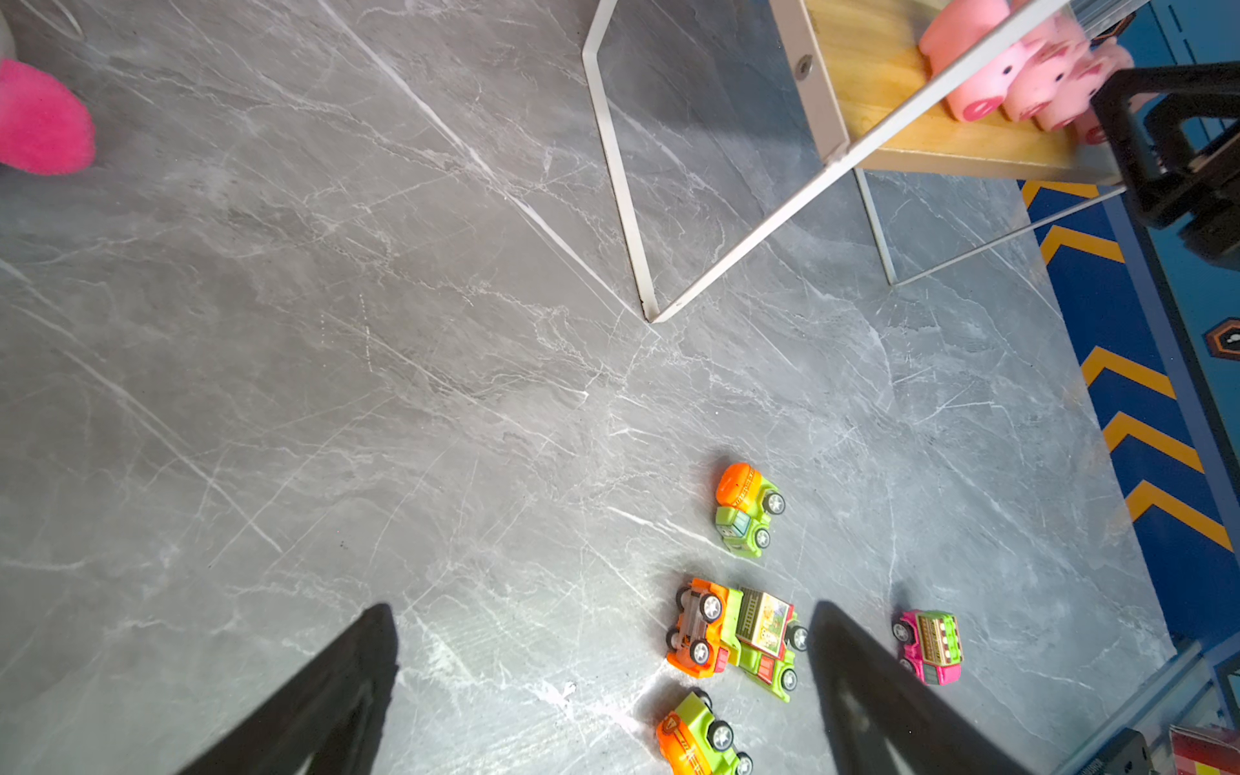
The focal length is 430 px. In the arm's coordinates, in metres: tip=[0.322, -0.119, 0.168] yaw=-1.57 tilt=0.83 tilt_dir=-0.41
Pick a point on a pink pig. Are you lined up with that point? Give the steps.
Pink pig: at (949, 30)
Going straight down, the gripper lands at: (491, 558)
Error right in the picture ≈ 0.152 m
Error up in the picture ≈ 0.210 m
Picture right, in the arm's axes = (cos(yaw), sin(yaw)) = (cos(-1.57), sin(-1.57)) = (0.001, -1.000)
Picture up, in the arm's axes = (-sin(yaw), cos(yaw)) = (1.000, 0.001)
Move = error right · picture right + error up · picture up = 0.152 · (0.001, -1.000) + 0.210 · (1.000, 0.001) = (0.210, -0.152) m
Target = tip + move = (0.322, -0.119) + (0.210, -0.152) = (0.532, -0.271) m
Length of the move = √(0.210² + (-0.152)²) = 0.259 m
Lined up (within 0.02 m)? 0.259 ≥ 0.02, so no
